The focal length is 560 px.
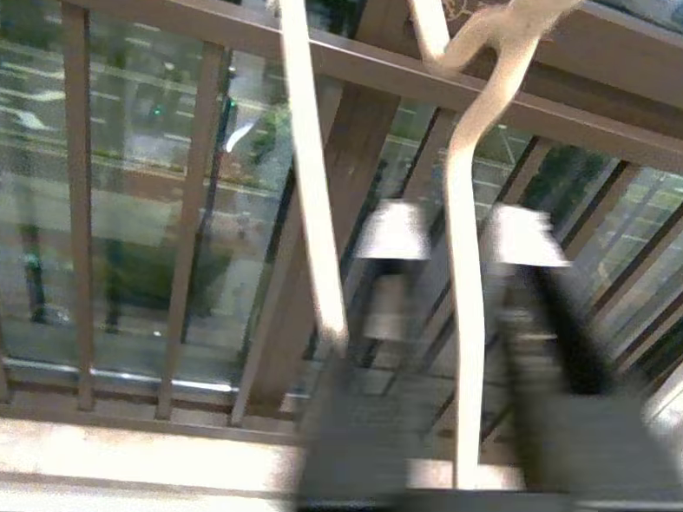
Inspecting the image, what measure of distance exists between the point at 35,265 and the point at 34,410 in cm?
34.1

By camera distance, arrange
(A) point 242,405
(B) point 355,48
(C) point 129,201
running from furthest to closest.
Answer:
(A) point 242,405 > (C) point 129,201 > (B) point 355,48

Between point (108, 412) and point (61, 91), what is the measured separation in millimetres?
650

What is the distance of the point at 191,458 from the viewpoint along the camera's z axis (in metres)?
1.084

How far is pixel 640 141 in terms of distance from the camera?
1.930ft

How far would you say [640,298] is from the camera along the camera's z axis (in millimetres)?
876

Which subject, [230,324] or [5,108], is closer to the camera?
[5,108]

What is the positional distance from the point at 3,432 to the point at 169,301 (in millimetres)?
429

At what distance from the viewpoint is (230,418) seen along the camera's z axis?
110.3cm

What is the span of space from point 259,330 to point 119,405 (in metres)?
0.356

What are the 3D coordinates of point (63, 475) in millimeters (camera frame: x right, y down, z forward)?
(-475, 378, 1030)

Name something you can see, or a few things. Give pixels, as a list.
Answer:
- hanger (467,293)

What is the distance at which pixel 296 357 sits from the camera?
100.1cm

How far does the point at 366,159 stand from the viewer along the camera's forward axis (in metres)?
0.642

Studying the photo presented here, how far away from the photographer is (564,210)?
0.729 m

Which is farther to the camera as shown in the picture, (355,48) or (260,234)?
(260,234)

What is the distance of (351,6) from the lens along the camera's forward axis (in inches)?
20.49

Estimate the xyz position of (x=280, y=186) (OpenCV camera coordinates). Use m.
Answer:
(-0.074, -0.087, 0.715)
